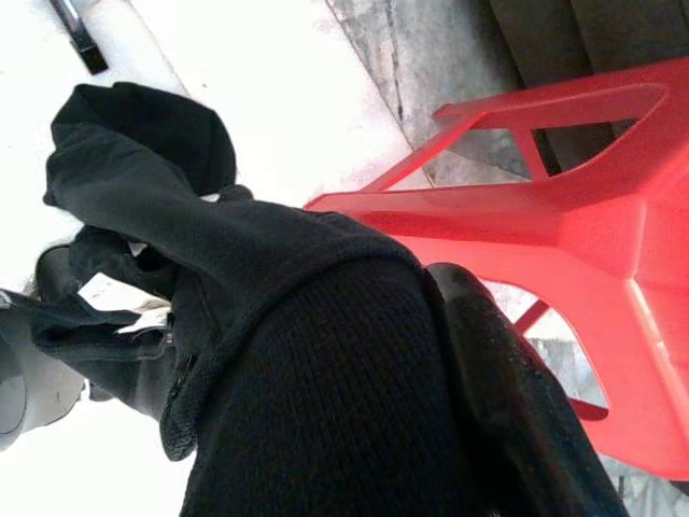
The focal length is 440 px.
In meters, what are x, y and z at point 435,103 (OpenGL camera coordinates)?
(0.157, 0.251, -0.747)

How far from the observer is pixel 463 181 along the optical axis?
2.518ft

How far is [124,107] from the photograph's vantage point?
537 mm

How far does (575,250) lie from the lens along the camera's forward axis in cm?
30.2

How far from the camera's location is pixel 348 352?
6.1 centimetres

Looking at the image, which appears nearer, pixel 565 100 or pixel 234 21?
pixel 565 100

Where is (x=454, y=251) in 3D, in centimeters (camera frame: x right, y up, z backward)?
(10.6, -0.2, -41.8)

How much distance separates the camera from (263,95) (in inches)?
24.41

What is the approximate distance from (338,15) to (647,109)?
443mm

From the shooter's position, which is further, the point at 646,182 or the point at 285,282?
the point at 646,182

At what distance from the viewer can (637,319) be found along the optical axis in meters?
0.297

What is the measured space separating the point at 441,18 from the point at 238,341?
2.614ft

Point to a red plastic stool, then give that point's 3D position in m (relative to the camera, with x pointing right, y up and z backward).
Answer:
(560,217), at (0.154, 0.023, -0.309)

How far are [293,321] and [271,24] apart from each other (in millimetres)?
647

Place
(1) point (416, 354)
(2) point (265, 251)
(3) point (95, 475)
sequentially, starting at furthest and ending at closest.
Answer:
(3) point (95, 475), (2) point (265, 251), (1) point (416, 354)

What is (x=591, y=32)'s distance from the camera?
1.740 feet

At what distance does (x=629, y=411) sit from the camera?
37.4 cm

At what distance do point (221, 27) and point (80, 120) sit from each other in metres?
0.220

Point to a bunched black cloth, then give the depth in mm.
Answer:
(269,354), 66 mm
